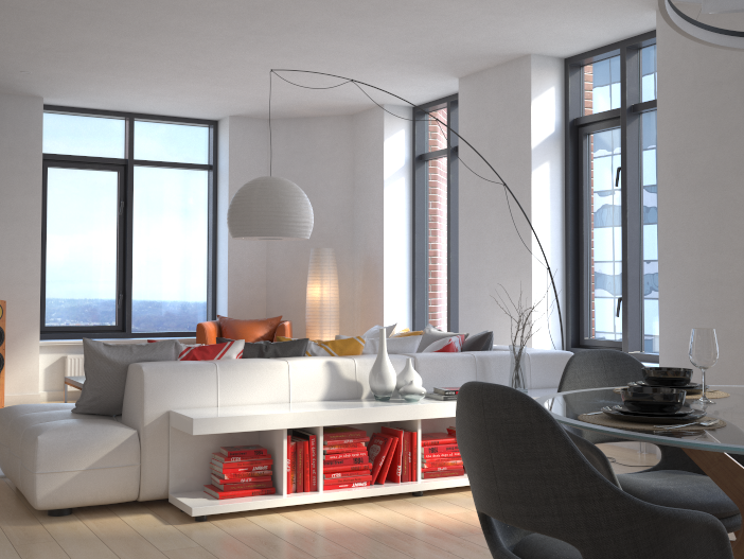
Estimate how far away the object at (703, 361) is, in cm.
279.4
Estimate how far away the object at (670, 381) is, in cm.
308.1
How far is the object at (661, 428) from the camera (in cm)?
240.3
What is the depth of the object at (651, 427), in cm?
239.7
